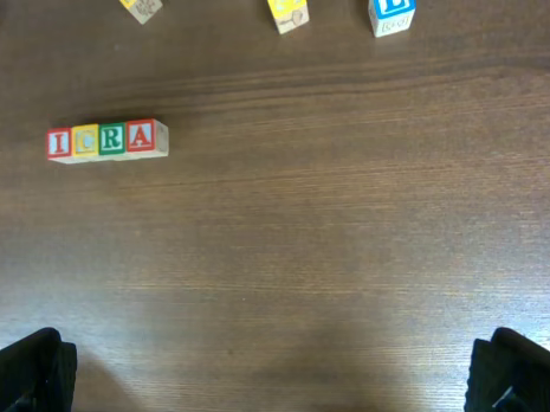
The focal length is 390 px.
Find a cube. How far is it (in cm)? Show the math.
Location: (388, 24)
Endpoints: (371, 18), (412, 18)
Size in the image = 412 - 371 = 41 px
True size ≈ 3.6 cm
Depth = focal length · true size / size in the image = 390 · 3.6 / 41 = 34.2 cm
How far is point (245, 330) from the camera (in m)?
0.37
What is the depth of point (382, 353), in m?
0.34
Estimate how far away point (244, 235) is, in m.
0.37
